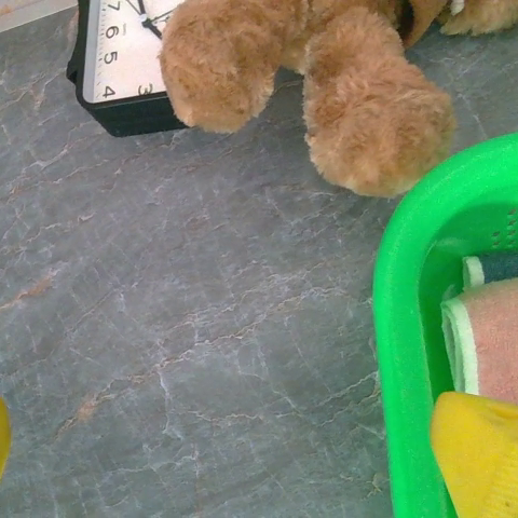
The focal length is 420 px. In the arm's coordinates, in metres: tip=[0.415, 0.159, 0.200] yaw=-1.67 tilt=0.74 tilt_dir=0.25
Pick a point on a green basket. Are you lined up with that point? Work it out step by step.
Green basket: pixel (490, 199)
Spot straight below the gripper: (305, 375)
Gap right in the picture ≈ 0.090 m
Gap up in the picture ≈ 0.077 m
Picture right, in the arm's axes = (cos(yaw), sin(yaw)) = (cos(-1.67), sin(-1.67)) = (-0.099, -0.995)
Picture up, in the arm's axes = (-sin(yaw), cos(yaw)) = (0.995, -0.099)
Move = gap right × picture right + gap up × picture up = 0.090 × (-0.099, -0.995) + 0.077 × (0.995, -0.099) = (0.068, -0.097) m
Goal = tip + move = (0.415, 0.159) + (0.068, -0.097) = (0.483, 0.062) m
Length of the move = √(0.068² + (-0.097)²) = 0.118 m
Lined up (within 0.02 m)? 0.118 ≥ 0.02, so no
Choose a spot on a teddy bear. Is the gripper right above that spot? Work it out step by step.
Teddy bear: pixel (380, 123)
Spot straight below the gripper: (305, 375)
Gap right in the picture ≈ 0.048 m
Gap up in the picture ≈ 0.111 m
Picture right, in the arm's axes = (cos(yaw), sin(yaw)) = (cos(-1.67), sin(-1.67)) = (-0.099, -0.995)
Picture up, in the arm's axes = (-sin(yaw), cos(yaw)) = (0.995, -0.099)
Move = gap right × picture right + gap up × picture up = 0.048 × (-0.099, -0.995) + 0.111 × (0.995, -0.099) = (0.106, -0.059) m
Goal = tip + move = (0.415, 0.159) + (0.106, -0.059) = (0.521, 0.100) m
Length of the move = √(0.106² + (-0.059)²) = 0.121 m
Lined up (within 0.02 m)? 0.121 ≥ 0.02, so no
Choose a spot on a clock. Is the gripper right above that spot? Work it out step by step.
Clock: pixel (113, 69)
Spot straight below the gripper: (305, 375)
Gap right in the picture ≈ -0.123 m
Gap up in the picture ≈ 0.216 m
Picture right, in the arm's axes = (cos(yaw), sin(yaw)) = (cos(-1.67), sin(-1.67)) = (-0.099, -0.995)
Picture up, in the arm's axes = (-sin(yaw), cos(yaw)) = (0.995, -0.099)
Move = gap right × picture right + gap up × picture up = -0.123 × (-0.099, -0.995) + 0.216 × (0.995, -0.099) = (0.227, 0.101) m
Goal = tip + move = (0.415, 0.159) + (0.227, 0.101) = (0.642, 0.260) m
Length of the move = √(0.227² + 0.101²) = 0.248 m
Lined up (within 0.02 m)? 0.248 ≥ 0.02, so no
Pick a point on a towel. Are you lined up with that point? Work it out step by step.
Towel: pixel (502, 324)
Spot straight below the gripper: (305, 375)
Gap right in the picture ≈ 0.099 m
Gap up in the picture ≈ 0.027 m
Picture right, in the arm's axes = (cos(yaw), sin(yaw)) = (cos(-1.67), sin(-1.67)) = (-0.099, -0.995)
Picture up, in the arm's axes = (-sin(yaw), cos(yaw)) = (0.995, -0.099)
Move = gap right × picture right + gap up × picture up = 0.099 × (-0.099, -0.995) + 0.027 × (0.995, -0.099) = (0.017, -0.101) m
Goal = tip + move = (0.415, 0.159) + (0.017, -0.101) = (0.432, 0.058) m
Length of the move = √(0.017² + (-0.101)²) = 0.102 m
Lined up (within 0.02 m)? 0.102 ≥ 0.02, so no
